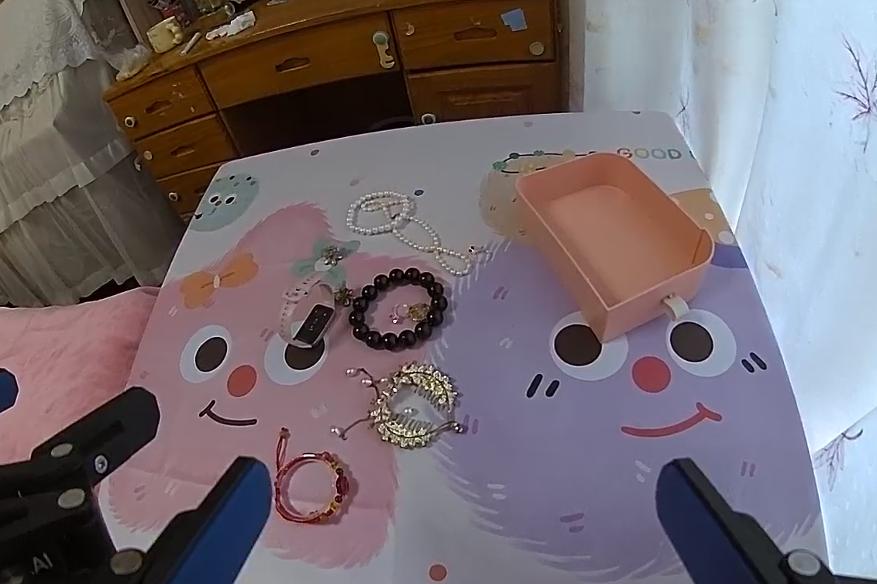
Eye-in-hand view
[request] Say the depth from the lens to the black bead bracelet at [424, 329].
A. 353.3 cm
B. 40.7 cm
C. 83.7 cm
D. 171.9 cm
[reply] B. 40.7 cm
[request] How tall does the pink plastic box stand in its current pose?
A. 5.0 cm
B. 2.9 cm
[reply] A. 5.0 cm
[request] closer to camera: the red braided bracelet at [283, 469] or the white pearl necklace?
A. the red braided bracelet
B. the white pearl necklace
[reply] A. the red braided bracelet
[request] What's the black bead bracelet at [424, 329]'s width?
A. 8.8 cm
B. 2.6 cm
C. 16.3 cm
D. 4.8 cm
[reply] A. 8.8 cm
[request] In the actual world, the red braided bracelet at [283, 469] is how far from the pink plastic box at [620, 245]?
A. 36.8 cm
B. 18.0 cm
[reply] A. 36.8 cm
